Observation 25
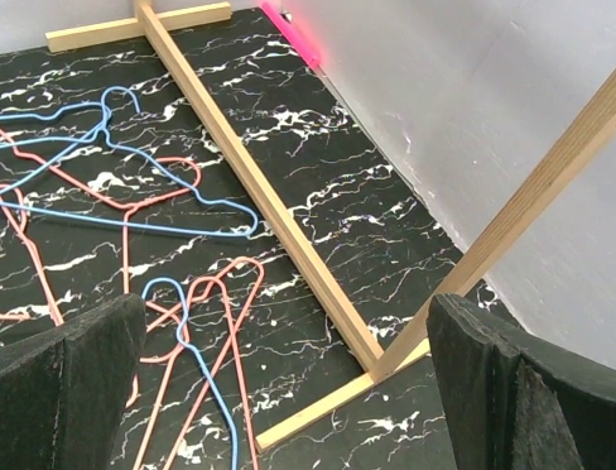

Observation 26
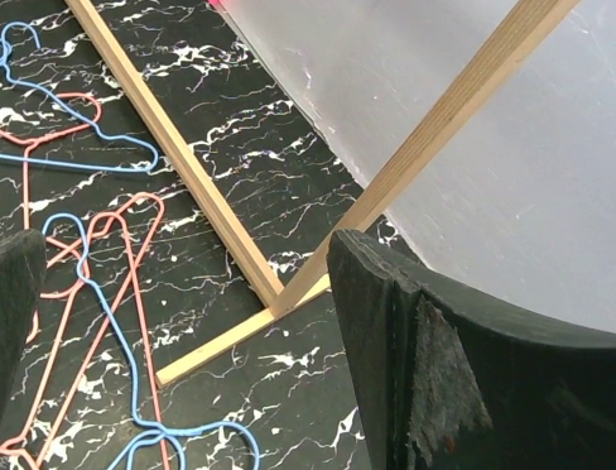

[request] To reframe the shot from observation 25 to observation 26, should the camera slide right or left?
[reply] right
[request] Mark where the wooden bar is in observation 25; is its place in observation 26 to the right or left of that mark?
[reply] left
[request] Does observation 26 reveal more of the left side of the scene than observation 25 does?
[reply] no
